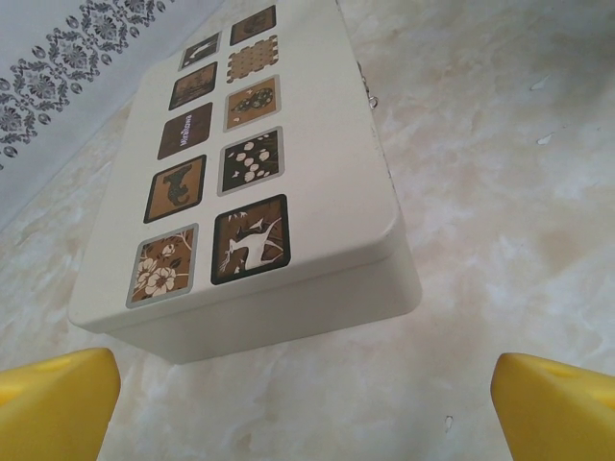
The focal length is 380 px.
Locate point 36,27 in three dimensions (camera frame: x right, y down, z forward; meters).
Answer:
(-0.330, -0.258, 0.467)

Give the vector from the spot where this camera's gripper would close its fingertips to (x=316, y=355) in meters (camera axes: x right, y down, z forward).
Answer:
(0.008, 0.037, 0.126)

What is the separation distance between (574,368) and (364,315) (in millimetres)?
129

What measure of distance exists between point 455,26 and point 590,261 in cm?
24.3

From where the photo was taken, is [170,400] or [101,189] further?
[101,189]

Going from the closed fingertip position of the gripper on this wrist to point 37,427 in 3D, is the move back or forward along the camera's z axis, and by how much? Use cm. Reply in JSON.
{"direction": "back", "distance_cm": 2.6}

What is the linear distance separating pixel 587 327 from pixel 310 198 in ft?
0.466

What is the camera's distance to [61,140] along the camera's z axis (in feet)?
1.703

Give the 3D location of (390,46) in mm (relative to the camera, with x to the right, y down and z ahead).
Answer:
(84, -175, 351)

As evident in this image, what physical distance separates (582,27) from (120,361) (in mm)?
416

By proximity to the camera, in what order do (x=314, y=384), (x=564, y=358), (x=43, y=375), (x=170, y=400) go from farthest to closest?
(x=170, y=400)
(x=314, y=384)
(x=564, y=358)
(x=43, y=375)

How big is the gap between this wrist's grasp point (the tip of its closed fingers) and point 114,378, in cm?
4.8

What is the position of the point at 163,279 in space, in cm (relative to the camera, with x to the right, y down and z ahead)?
(-6.6, 2.2, 18.1)

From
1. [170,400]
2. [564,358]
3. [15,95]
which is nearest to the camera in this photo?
[564,358]

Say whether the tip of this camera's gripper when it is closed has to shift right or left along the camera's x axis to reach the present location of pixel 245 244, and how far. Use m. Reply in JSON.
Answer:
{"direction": "left", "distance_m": 0.026}

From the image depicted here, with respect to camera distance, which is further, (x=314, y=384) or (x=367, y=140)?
(x=314, y=384)

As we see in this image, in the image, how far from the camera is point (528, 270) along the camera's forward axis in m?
0.198

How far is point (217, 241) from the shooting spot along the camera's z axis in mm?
180

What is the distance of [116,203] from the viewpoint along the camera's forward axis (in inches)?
9.23

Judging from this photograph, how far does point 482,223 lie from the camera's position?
222 mm

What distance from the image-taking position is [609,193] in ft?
0.662

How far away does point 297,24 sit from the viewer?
0.868 feet

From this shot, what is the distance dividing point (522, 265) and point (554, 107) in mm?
120

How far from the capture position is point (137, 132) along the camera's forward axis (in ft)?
0.895

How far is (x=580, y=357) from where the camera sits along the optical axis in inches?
6.65

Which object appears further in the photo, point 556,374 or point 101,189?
point 101,189

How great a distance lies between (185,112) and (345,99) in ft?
0.391
